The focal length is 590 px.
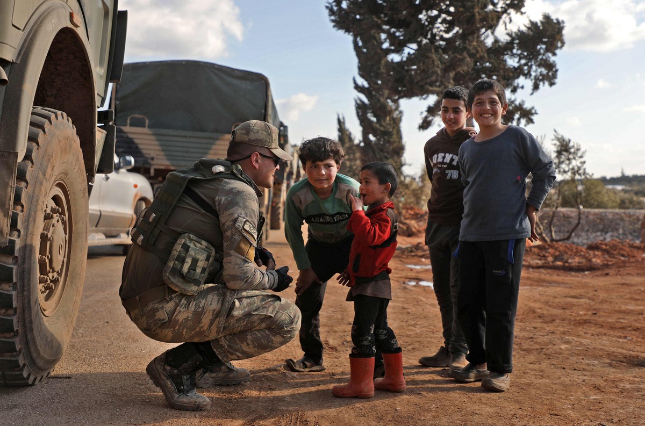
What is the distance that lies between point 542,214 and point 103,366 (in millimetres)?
16788

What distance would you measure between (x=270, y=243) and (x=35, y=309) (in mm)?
11293

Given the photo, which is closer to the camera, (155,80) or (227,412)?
(227,412)

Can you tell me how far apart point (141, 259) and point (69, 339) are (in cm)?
83

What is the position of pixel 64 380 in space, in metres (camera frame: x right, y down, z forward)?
(-1.45, 0.94, 3.28)

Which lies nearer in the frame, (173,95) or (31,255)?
(31,255)

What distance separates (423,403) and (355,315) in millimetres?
611

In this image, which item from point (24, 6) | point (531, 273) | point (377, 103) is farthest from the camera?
point (377, 103)

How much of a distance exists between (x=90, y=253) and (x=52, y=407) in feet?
24.9

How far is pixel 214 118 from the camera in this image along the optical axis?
10.8m

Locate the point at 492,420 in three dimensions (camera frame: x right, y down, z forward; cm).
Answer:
(85, 104, 293)

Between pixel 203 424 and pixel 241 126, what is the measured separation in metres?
1.50

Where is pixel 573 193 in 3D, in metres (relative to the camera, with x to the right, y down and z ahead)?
(11.66, -0.90, 27.16)

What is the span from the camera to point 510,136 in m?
3.62

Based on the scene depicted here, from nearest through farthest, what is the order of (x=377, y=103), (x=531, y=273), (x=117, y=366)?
(x=117, y=366)
(x=531, y=273)
(x=377, y=103)

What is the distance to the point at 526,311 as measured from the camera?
6.55m

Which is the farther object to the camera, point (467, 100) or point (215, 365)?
point (467, 100)

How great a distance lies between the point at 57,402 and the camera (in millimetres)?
2906

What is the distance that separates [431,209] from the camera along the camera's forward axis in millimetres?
4297

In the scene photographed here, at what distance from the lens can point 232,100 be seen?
10.9m

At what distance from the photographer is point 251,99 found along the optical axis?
1101cm

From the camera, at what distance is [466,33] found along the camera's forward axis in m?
18.8

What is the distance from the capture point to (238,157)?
3.11 metres
